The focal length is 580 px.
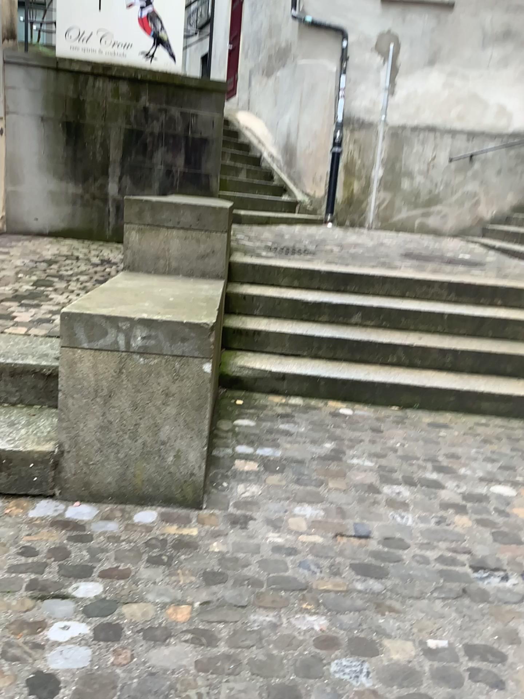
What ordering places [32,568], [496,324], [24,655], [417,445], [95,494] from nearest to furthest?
[24,655], [32,568], [95,494], [417,445], [496,324]

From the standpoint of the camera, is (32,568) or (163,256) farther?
(163,256)

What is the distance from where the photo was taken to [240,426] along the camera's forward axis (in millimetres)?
2688

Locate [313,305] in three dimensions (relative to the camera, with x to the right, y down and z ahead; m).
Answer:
(0.34, -0.23, 3.69)

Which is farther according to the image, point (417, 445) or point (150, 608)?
point (417, 445)

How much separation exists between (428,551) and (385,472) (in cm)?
53

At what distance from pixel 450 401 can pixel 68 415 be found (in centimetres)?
209

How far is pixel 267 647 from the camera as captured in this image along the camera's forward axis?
4.62 feet

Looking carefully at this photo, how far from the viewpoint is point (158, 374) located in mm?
1903

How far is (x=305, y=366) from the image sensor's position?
3.30 m

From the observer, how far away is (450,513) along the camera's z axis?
6.87 feet

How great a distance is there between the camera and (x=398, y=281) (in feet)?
12.9

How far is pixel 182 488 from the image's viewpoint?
2.00 metres

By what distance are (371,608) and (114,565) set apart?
73 cm

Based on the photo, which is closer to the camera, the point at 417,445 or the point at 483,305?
the point at 417,445

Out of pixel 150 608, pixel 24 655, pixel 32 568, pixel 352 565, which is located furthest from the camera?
pixel 352 565

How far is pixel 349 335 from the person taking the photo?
3504 millimetres

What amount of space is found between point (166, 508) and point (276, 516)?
1.22ft

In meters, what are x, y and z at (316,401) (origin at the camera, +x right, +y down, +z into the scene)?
(0.29, 0.31, 3.07)

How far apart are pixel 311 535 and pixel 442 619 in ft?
1.58

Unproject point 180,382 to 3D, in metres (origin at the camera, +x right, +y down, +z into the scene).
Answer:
(-0.27, 0.13, 1.91)

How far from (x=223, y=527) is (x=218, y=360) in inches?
58.7

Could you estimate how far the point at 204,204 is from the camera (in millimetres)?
2787
